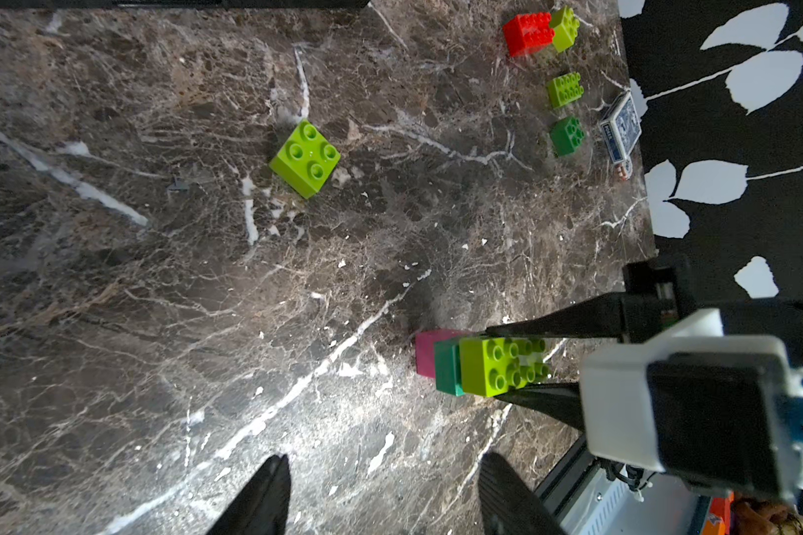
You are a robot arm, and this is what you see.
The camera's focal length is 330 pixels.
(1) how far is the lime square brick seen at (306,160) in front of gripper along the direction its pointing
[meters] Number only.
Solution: 0.153
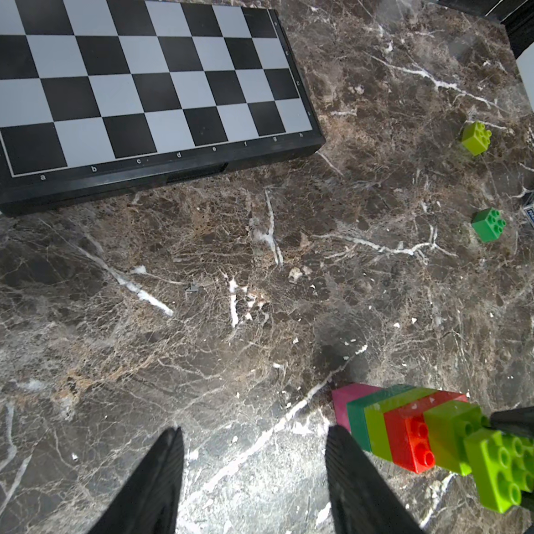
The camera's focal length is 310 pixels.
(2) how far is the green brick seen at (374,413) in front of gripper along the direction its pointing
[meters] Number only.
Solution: 0.094
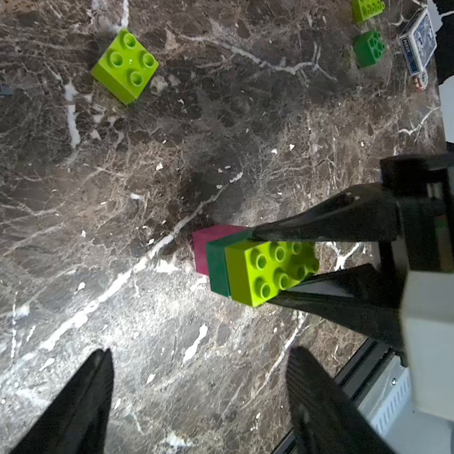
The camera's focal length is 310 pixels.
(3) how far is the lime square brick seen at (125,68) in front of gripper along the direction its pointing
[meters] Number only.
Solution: 0.148
